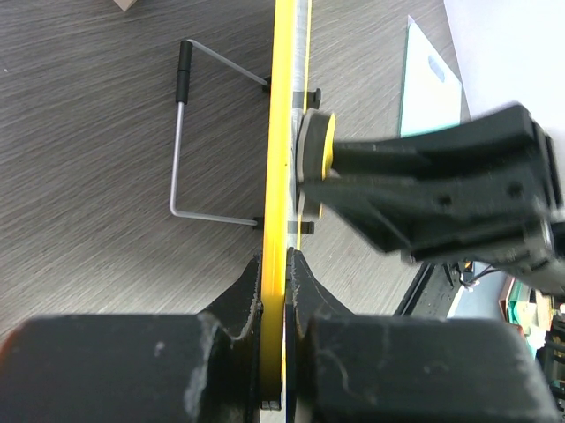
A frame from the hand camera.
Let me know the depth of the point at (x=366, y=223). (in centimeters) about 22.9 cm
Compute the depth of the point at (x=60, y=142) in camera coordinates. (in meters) about 0.238 m
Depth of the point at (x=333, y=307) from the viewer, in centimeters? about 8.7 cm
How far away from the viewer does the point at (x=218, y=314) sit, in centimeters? about 8.1 cm
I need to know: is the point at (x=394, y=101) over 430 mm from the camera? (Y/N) Y
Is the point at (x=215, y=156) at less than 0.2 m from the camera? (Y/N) N
